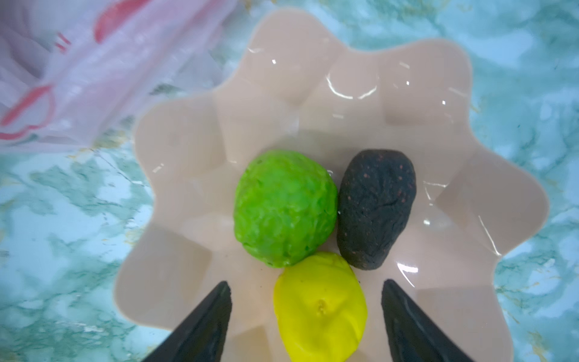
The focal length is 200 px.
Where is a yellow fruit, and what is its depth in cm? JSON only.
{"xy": [320, 309], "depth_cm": 11.6}
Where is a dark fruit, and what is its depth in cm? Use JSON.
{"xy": [377, 194], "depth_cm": 12.1}
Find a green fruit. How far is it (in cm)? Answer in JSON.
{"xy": [286, 192], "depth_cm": 11.2}
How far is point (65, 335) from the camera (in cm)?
18.9
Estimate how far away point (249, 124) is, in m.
0.145
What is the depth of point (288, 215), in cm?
11.1
